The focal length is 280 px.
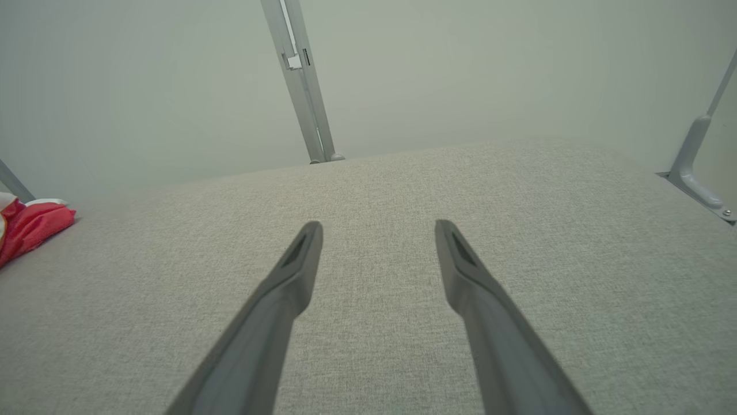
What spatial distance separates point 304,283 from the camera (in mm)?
86

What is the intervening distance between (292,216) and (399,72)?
0.45 metres

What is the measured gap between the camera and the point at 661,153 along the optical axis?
2.309ft

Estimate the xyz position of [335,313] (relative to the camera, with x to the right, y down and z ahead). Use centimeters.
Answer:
(-2.4, 8.1, 21.3)

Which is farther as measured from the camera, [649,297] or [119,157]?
[119,157]

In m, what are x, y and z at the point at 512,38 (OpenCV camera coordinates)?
(0.298, -0.343, 0.569)

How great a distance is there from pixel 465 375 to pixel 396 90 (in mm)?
591

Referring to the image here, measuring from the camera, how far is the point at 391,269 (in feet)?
0.78

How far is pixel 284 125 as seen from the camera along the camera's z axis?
0.69 metres

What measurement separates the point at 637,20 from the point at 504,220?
62.7 cm

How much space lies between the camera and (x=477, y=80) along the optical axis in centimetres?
61.9

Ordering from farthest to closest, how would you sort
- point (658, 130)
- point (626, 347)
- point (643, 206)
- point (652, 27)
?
point (658, 130) → point (652, 27) → point (643, 206) → point (626, 347)

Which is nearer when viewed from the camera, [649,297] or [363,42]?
[649,297]

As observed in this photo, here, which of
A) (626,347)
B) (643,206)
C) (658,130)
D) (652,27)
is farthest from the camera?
(658,130)

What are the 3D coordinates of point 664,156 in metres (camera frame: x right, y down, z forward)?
(0.778, -0.130, 0.707)

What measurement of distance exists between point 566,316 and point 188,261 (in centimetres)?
32.9

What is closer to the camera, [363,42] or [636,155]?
[363,42]

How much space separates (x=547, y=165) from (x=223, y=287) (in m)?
0.38

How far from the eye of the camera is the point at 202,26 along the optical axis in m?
0.57

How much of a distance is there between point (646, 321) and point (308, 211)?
298mm

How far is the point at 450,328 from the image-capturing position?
19.3cm

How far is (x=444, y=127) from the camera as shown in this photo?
0.68 meters

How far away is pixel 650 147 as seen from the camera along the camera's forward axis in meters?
0.70
